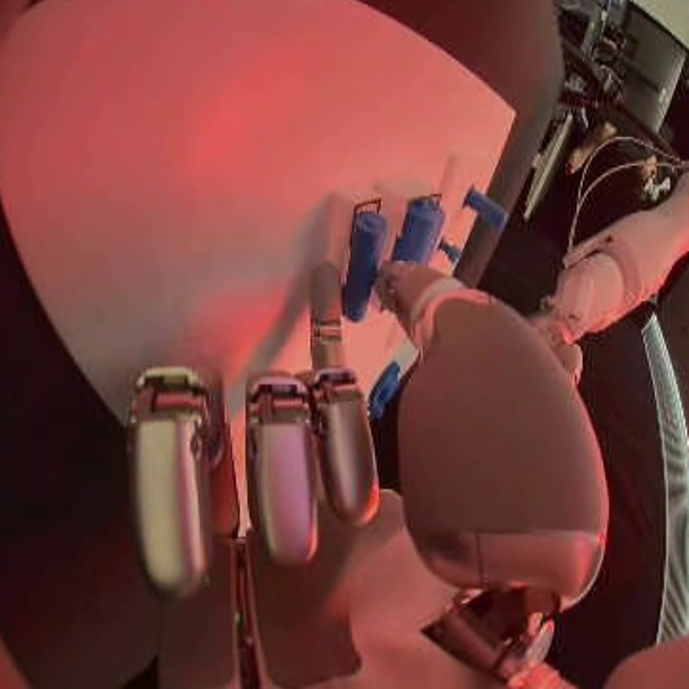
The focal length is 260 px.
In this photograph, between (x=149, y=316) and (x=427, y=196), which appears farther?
(x=427, y=196)

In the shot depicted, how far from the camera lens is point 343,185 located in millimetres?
110

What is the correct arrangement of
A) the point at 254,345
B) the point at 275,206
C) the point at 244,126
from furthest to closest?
the point at 254,345 → the point at 275,206 → the point at 244,126

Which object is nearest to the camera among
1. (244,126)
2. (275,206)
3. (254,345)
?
(244,126)

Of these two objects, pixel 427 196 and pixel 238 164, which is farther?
pixel 427 196

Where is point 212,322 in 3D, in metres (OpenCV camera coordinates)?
(-0.053, -0.007, 0.096)

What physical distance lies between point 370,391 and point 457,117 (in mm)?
263

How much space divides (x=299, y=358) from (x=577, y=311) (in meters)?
0.39

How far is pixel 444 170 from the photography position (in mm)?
165

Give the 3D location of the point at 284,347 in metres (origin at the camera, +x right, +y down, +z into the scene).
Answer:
(-0.034, 0.001, 0.142)

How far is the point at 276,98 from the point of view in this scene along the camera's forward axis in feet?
0.22

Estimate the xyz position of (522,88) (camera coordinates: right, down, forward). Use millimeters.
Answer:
(197, -242, 191)

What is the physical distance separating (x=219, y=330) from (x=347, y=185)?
77 mm

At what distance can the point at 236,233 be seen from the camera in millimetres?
86

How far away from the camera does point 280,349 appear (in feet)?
0.46

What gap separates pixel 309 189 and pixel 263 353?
2.70 inches

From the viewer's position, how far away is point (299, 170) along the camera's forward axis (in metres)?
0.09

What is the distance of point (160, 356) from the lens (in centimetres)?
8.4

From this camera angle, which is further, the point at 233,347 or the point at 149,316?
the point at 233,347

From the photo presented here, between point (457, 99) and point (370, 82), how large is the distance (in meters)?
0.09

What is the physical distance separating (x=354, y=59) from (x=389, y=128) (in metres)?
0.04

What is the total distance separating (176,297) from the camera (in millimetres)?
79

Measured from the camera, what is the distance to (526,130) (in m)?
0.28
